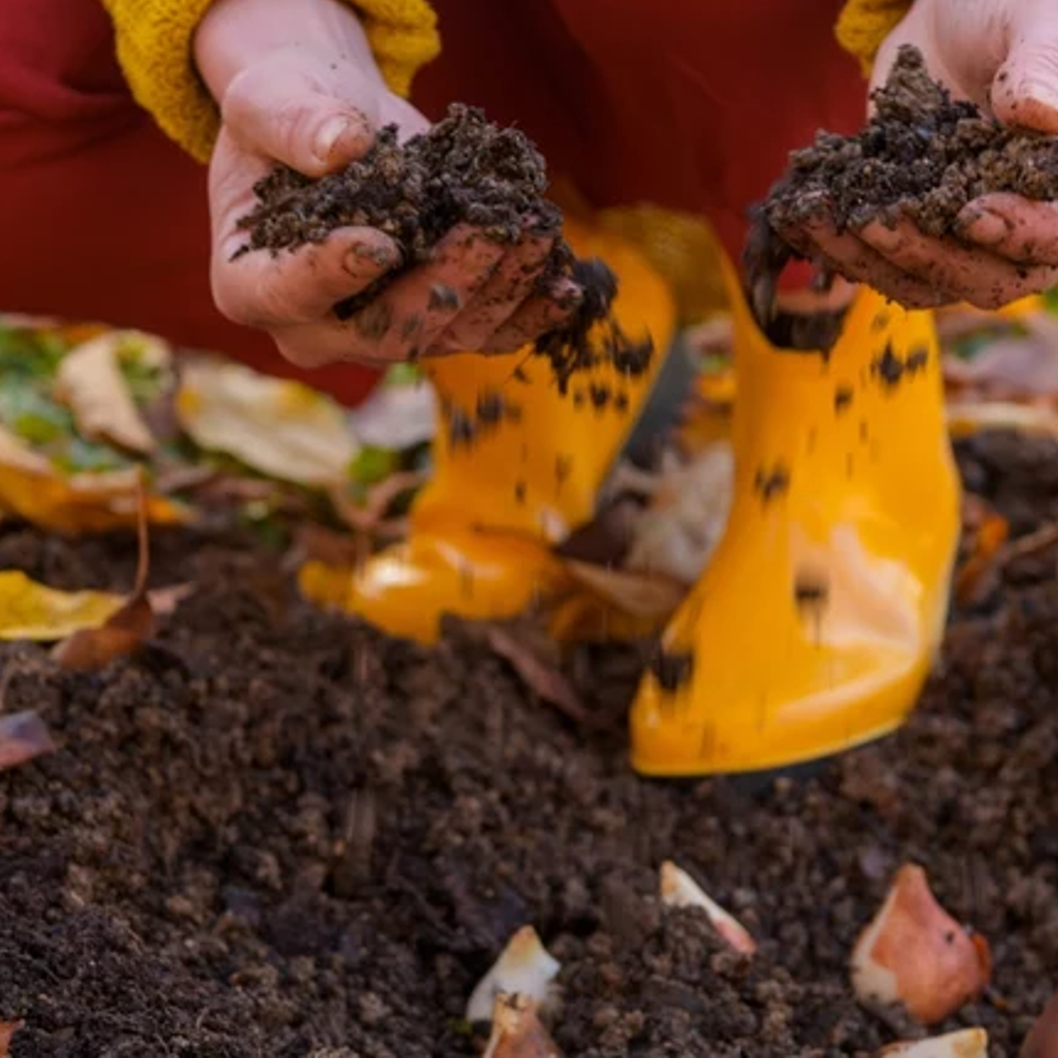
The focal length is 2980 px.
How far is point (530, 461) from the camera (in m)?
1.129
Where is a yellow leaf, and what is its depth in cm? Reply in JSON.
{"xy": [15, 481], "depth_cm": 113.2}
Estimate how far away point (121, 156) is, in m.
1.091
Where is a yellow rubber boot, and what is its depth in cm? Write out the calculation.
Location: (818, 557)
Opposite edges: (741, 768), (899, 311)
Apparent span = √((899 − 741)² + (768 − 311)²) = 484 px
Actual span ≈ 16.9 cm
Distance from the camera = focal length × actual span ÷ apparent span = 2980 × 16.9 ÷ 484 = 104.1 cm
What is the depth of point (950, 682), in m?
1.058
